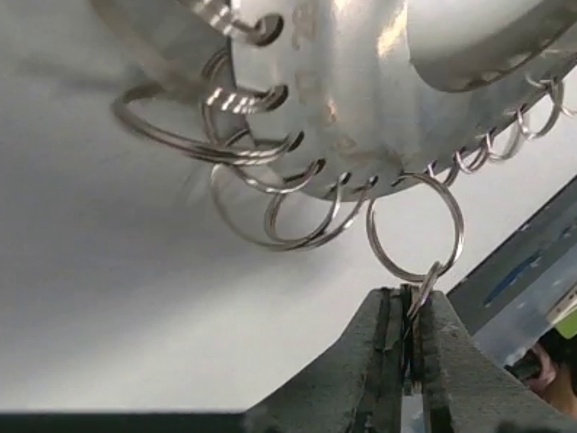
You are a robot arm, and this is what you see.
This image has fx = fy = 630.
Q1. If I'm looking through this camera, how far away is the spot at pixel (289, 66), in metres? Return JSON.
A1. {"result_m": 0.101}

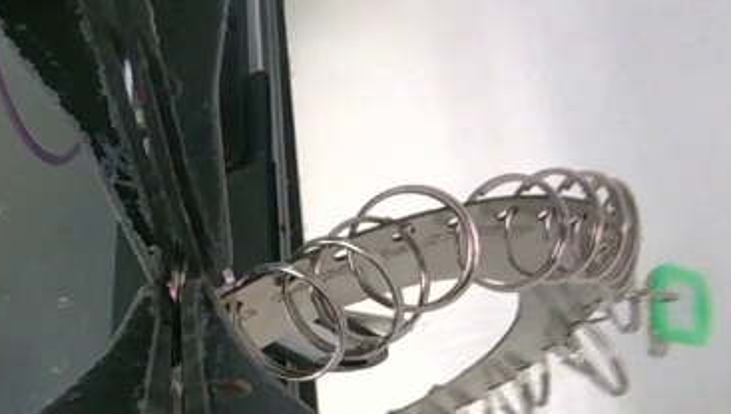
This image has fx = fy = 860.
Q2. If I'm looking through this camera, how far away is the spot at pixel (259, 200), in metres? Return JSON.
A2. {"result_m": 0.509}

